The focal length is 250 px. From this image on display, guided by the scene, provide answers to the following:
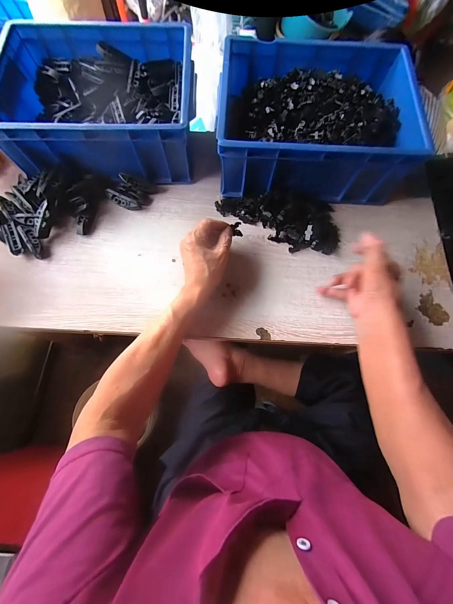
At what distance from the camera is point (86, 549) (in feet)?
0.663

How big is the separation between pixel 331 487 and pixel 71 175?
632 millimetres

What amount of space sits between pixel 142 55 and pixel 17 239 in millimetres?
431

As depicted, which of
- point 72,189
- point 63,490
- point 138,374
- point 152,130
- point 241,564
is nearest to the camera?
point 241,564

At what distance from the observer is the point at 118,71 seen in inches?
19.65

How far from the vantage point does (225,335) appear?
0.416 meters

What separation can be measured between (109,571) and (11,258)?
49.2 centimetres

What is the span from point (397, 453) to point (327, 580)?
0.184 metres

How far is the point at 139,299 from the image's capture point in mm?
443

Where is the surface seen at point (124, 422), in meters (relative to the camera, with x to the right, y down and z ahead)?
(-0.129, 0.153, 0.318)

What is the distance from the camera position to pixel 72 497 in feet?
0.769

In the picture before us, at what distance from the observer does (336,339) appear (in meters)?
0.426

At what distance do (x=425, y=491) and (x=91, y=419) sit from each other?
391 mm

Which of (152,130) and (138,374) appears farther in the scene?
(152,130)

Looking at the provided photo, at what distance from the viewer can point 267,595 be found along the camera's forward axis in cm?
18.2

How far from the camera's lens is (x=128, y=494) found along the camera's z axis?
25.4 centimetres

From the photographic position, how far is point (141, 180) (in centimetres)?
49.0

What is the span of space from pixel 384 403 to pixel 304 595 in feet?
0.741

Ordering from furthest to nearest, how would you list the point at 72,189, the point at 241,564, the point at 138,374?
the point at 72,189, the point at 138,374, the point at 241,564

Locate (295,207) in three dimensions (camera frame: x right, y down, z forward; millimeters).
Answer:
(131, -181, 477)

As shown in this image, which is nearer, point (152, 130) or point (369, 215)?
point (152, 130)

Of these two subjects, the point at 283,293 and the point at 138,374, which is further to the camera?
the point at 283,293

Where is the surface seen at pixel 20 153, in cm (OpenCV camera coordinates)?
(-35.9, -25.9, 43.6)
